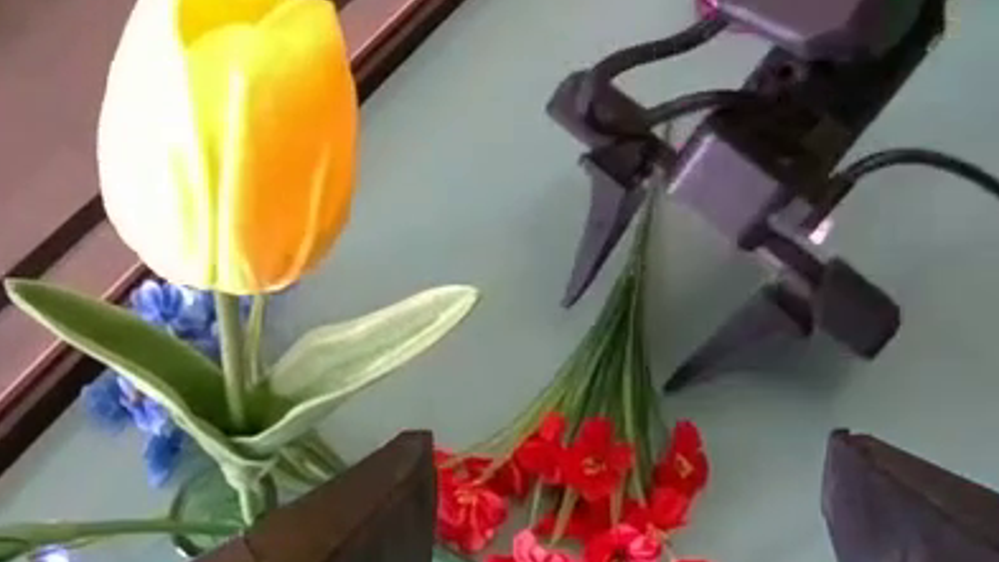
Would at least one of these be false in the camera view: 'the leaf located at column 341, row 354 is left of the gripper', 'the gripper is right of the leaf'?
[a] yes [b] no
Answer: b
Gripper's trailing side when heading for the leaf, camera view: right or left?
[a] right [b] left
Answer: a
